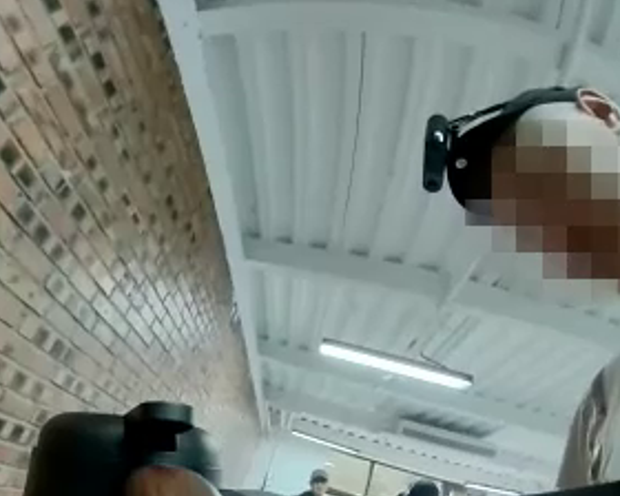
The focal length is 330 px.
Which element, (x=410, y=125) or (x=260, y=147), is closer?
(x=410, y=125)

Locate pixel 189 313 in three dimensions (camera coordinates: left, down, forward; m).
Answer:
(0.561, 0.303, 1.500)

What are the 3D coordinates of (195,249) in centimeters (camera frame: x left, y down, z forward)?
(50.8, -0.7, 147.8)

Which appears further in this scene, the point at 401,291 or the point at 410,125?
the point at 401,291

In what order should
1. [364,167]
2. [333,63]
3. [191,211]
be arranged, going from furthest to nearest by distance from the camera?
[364,167]
[333,63]
[191,211]

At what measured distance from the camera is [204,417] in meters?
2.045

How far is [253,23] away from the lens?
4.110ft

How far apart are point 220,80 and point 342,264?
4.612 ft

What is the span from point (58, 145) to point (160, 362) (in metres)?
0.984

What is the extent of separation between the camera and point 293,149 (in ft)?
6.363

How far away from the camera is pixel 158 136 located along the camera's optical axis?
1.041m

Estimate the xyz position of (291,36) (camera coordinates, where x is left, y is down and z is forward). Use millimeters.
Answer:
(24, -941, 1469)

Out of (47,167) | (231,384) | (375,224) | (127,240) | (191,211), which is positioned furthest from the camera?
(231,384)

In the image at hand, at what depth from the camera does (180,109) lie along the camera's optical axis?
3.838 feet

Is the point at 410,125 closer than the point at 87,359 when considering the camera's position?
No

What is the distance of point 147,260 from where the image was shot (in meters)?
1.059

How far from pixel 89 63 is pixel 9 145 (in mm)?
327

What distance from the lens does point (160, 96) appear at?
3.353 feet

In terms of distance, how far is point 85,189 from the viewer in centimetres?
71.7

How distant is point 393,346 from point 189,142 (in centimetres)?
281.9

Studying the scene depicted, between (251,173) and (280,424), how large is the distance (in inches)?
197.17

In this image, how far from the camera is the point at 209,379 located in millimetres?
1995

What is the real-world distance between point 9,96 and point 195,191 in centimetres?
93.3
